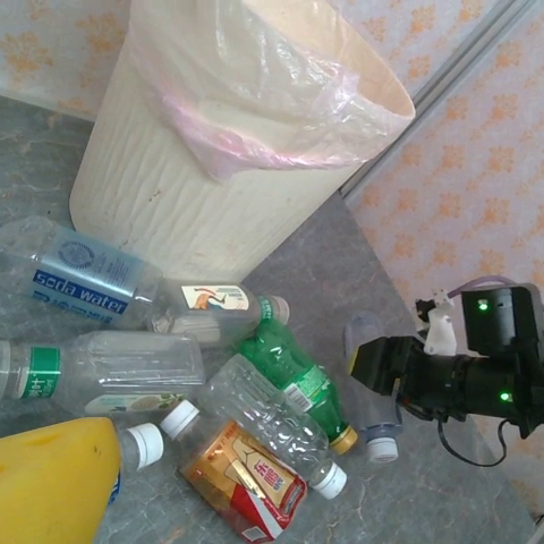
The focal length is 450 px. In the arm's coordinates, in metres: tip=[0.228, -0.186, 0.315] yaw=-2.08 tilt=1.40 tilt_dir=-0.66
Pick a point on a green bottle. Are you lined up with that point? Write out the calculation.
Green bottle: at (272, 350)
Going straight down, the gripper lands: below the image
Offset right in the image ~ 0.124 m
Offset up in the image ~ 0.264 m
Image right, in the arm's axes = (cos(yaw), sin(yaw)) = (cos(-2.08), sin(-2.08)) = (-0.487, -0.873)
Image up, in the arm's axes = (-sin(yaw), cos(yaw)) = (0.873, -0.487)
Move = offset right * image right + offset up * image up = 0.124 * (-0.487, -0.873) + 0.264 * (0.873, -0.487) = (0.170, -0.237) m
New position = tip + move = (0.228, -0.186) + (0.170, -0.237) = (0.398, -0.423) m
Length of the move = sqrt(0.170**2 + (-0.237)**2) = 0.292 m
Lined up (within 0.02 m)? 0.292 >= 0.02, so no
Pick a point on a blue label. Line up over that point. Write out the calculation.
Blue label: at (84, 277)
Going straight down, the gripper lands: below the image
Offset right in the image ~ -0.067 m
Offset up in the image ~ 0.236 m
Image right, in the arm's axes = (cos(yaw), sin(yaw)) = (cos(-2.08), sin(-2.08)) = (-0.487, -0.873)
Image up, in the arm's axes = (-sin(yaw), cos(yaw)) = (0.873, -0.487)
Move = offset right * image right + offset up * image up = -0.067 * (-0.487, -0.873) + 0.236 * (0.873, -0.487) = (0.239, -0.056) m
New position = tip + move = (0.228, -0.186) + (0.239, -0.056) = (0.467, -0.242) m
Length of the move = sqrt(0.239**2 + (-0.056)**2) = 0.245 m
Lined up already (within 0.02 m)? 0.245 >= 0.02, so no
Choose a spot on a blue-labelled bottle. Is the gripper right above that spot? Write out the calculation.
Blue-labelled bottle: at (373, 414)
Going straight down, the gripper lands: below the image
Offset right in the image ~ 0.257 m
Offset up in the image ~ 0.239 m
Image right, in the arm's axes = (cos(yaw), sin(yaw)) = (cos(-2.08), sin(-2.08)) = (-0.487, -0.873)
Image up, in the arm's axes = (-sin(yaw), cos(yaw)) = (0.873, -0.487)
Move = offset right * image right + offset up * image up = 0.257 * (-0.487, -0.873) + 0.239 * (0.873, -0.487) = (0.083, -0.341) m
New position = tip + move = (0.228, -0.186) + (0.083, -0.341) = (0.311, -0.527) m
Length of the move = sqrt(0.083**2 + (-0.341)**2) = 0.351 m
Lined up (within 0.02 m)? 0.351 >= 0.02, so no
